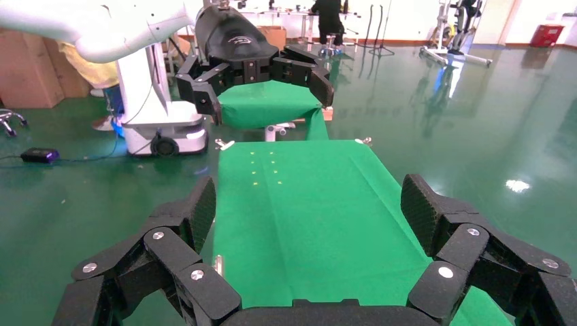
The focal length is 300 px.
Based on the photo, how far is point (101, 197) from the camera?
5.440ft

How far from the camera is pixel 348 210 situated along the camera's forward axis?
2.668ft

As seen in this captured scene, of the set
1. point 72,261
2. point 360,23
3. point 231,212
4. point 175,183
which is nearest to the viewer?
point 231,212

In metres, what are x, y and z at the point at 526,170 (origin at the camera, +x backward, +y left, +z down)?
(-2.017, -1.623, 0.031)

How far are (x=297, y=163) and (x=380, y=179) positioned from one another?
274 mm

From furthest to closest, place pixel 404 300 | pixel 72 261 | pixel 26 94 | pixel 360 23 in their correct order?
pixel 360 23, pixel 26 94, pixel 72 261, pixel 404 300

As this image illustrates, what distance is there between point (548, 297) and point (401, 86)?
3639 mm

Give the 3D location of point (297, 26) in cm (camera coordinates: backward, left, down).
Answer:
(-436.1, -9.6, -207.2)

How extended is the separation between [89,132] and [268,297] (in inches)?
93.01

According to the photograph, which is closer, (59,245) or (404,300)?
(404,300)

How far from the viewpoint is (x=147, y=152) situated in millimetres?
2014

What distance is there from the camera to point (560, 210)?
66.55 inches

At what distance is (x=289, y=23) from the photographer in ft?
14.176

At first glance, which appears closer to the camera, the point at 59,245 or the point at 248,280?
the point at 248,280

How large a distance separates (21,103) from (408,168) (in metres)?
3.277

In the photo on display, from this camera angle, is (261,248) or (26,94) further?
(26,94)

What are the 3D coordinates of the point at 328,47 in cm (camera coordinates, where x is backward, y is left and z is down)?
(-431.3, -55.1, -173.0)

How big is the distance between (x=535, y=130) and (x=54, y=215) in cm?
352.3

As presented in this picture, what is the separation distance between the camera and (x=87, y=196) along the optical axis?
1.658 m

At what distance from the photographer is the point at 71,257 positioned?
131.4 cm

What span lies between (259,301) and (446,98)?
3184mm

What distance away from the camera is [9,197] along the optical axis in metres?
1.658

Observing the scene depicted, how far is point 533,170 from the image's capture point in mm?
2027
